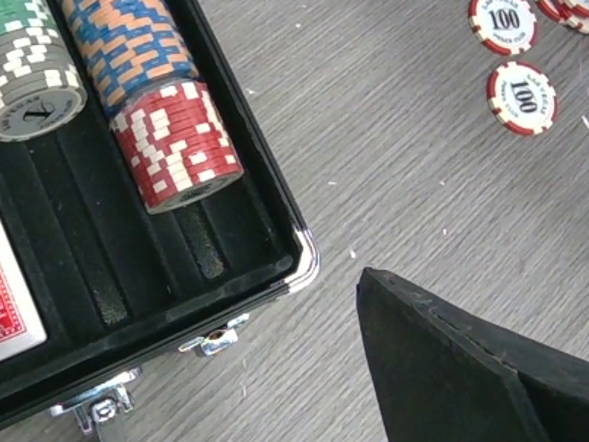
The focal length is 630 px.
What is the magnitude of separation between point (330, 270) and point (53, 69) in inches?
5.72

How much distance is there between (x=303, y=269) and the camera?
0.792 feet

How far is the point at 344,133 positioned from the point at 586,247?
0.14 m

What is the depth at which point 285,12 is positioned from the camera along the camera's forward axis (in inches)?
12.04

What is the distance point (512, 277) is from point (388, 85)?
0.11 meters

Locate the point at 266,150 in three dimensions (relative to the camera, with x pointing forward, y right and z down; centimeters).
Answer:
(24.6, -1.2, -2.7)

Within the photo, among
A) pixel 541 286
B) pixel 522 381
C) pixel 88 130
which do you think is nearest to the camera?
pixel 522 381

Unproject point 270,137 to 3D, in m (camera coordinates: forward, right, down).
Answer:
(0.288, -0.012, -0.038)

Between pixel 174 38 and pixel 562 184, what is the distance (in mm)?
216

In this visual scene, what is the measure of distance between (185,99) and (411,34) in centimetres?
15.3

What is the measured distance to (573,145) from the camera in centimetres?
35.3

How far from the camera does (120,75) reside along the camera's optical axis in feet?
0.73

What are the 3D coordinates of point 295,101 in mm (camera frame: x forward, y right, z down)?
(297, -1, -56)

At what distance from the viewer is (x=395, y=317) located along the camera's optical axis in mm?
128

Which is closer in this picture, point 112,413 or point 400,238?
point 112,413

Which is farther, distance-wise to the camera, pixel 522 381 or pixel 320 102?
pixel 320 102

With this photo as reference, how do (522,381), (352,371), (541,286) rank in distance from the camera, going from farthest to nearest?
(541,286), (352,371), (522,381)

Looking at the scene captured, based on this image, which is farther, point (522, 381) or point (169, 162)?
point (169, 162)

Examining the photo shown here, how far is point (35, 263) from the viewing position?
0.698 feet

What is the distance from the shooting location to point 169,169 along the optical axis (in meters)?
0.22

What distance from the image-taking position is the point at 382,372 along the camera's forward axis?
0.14 metres

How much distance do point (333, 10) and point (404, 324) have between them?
0.752ft

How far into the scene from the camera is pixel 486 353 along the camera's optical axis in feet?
0.32
